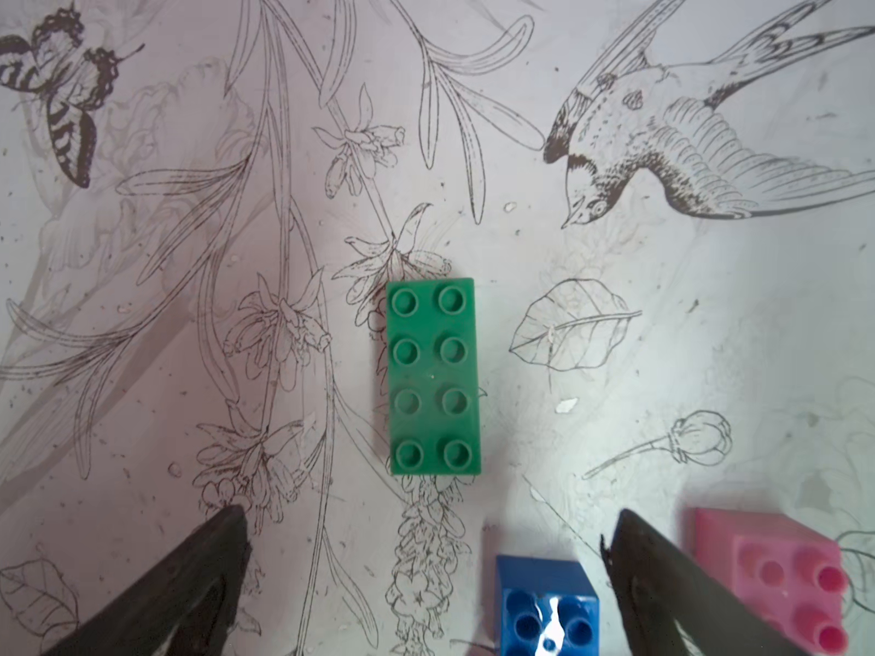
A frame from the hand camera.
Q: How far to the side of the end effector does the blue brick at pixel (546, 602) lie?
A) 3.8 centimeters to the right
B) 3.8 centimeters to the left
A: A
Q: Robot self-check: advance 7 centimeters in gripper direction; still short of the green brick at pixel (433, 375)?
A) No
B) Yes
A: A
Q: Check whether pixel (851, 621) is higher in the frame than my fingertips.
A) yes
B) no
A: B
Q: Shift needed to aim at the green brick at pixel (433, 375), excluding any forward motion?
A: 0.1 centimeters to the right / 1.5 centimeters up
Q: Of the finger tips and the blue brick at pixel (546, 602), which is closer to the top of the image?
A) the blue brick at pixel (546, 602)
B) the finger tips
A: B
